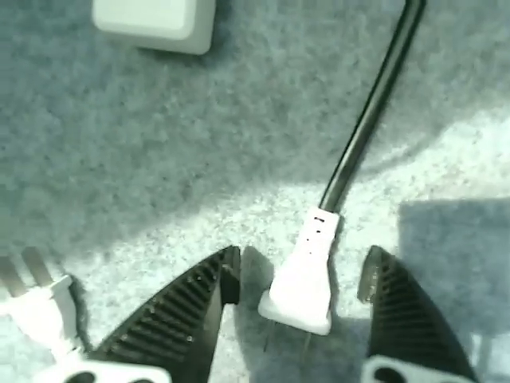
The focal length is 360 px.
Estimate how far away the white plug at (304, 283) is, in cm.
12.2
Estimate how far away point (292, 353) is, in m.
0.13
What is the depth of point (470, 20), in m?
0.10
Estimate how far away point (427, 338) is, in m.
0.08
